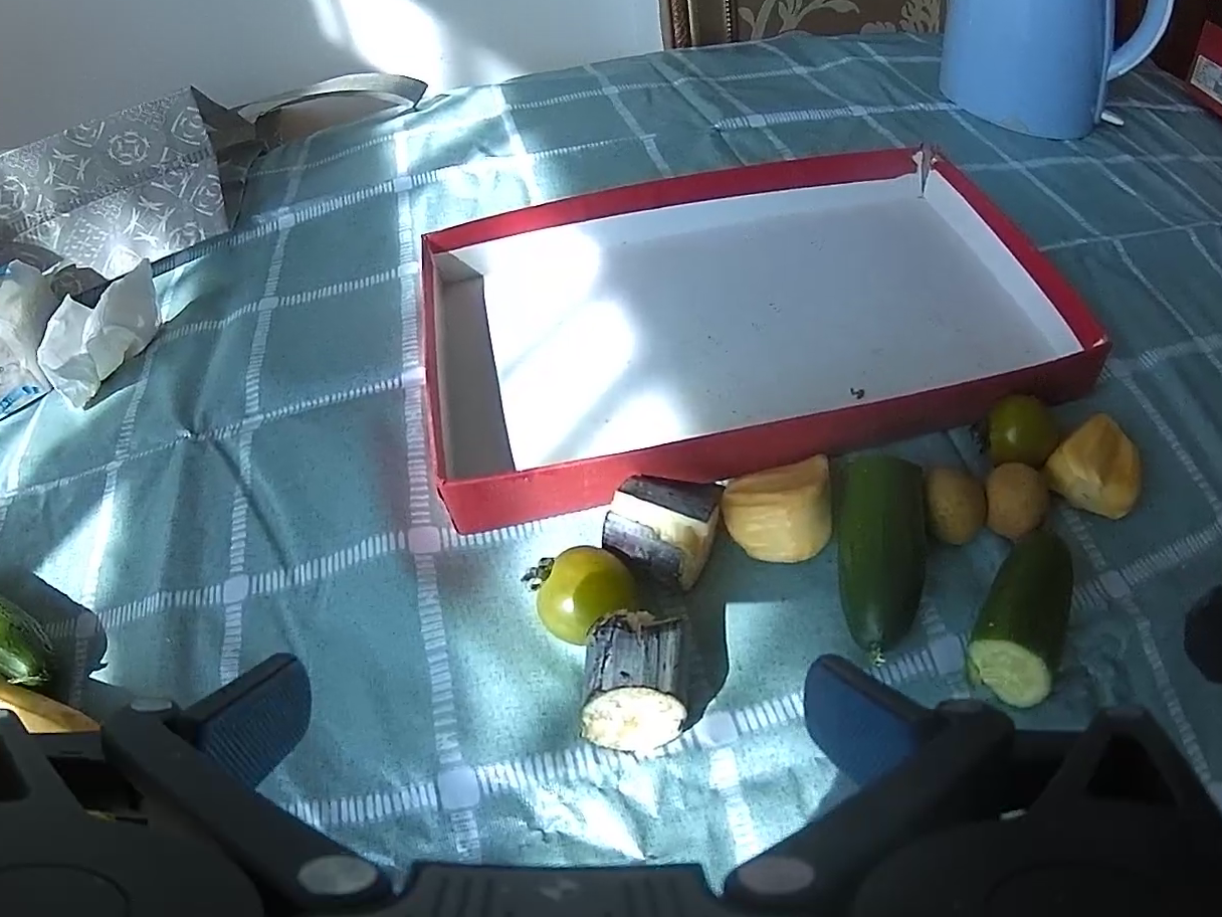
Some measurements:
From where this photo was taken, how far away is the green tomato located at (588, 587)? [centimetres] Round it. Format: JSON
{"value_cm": 25}
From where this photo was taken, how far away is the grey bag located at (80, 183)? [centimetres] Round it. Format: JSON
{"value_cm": 45}
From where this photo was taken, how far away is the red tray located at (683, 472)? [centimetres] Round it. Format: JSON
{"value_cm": 29}
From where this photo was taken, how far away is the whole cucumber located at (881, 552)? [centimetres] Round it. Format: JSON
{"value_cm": 24}
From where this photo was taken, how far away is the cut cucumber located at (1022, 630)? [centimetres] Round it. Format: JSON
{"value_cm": 21}
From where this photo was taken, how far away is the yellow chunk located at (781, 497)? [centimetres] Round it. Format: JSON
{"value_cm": 26}
